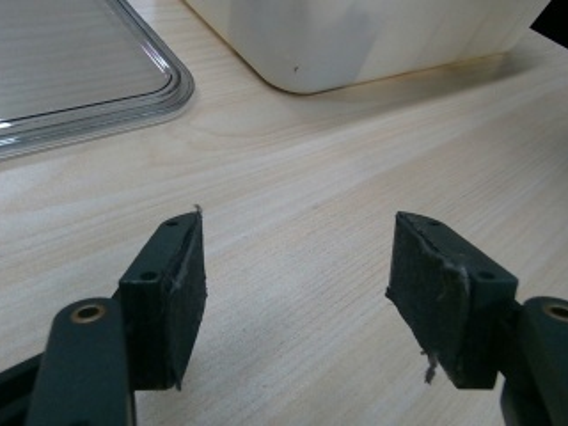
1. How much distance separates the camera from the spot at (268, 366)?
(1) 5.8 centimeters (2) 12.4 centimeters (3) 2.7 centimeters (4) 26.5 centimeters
(2)
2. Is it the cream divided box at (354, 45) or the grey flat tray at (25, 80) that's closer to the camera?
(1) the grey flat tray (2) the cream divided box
(1)
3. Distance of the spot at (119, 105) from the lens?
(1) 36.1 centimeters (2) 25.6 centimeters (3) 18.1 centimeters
(3)
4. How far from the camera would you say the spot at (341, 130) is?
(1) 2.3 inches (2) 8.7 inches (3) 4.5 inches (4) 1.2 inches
(2)
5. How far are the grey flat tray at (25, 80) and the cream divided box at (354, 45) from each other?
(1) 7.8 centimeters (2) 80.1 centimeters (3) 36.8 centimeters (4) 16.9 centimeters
(4)
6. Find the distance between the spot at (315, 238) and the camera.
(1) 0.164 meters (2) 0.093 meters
(1)
